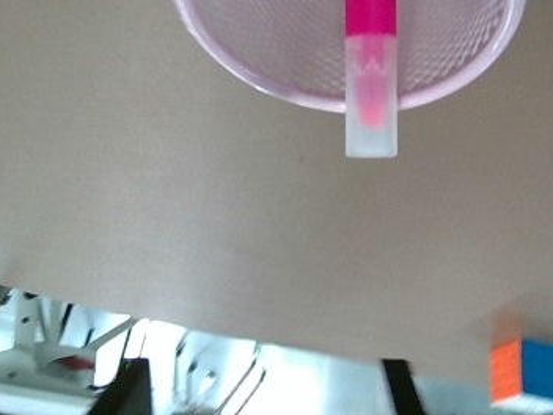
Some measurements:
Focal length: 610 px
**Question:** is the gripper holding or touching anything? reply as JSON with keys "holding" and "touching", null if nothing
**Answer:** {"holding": null, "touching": null}

**Question:** Of the two, the spot at pixel x=209, y=41 and the spot at pixel x=308, y=164, which one is farther back?
**Answer:** the spot at pixel x=308, y=164

**Question:** What's the range from the camera to the spot at pixel x=129, y=285?
**Answer:** ~64.6 cm

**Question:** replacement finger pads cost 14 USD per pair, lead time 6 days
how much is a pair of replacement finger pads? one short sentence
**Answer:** A pair of replacement finger pads costs 14 USD.

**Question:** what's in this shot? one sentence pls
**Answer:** A plain grey-brown surface with a round pink mesh container and a pink marker at the top, an orange and blue block at the right edge, and white equipment with cables beyond the surface at the bottom left.

